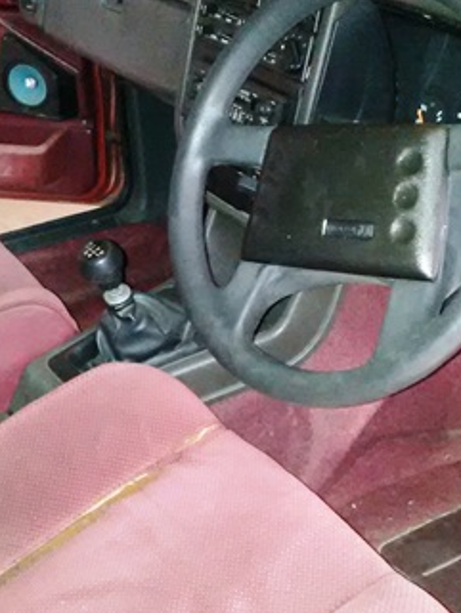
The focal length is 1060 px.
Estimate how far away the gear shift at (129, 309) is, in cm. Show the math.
Opposite edges: (110, 239), (110, 362)
True size ~ 14.2 cm
Apparent size = 362 - 239 = 123 px
Depth = focal length * true size / apparent size = 1060 * 14.2 / 123 = 122.4 cm
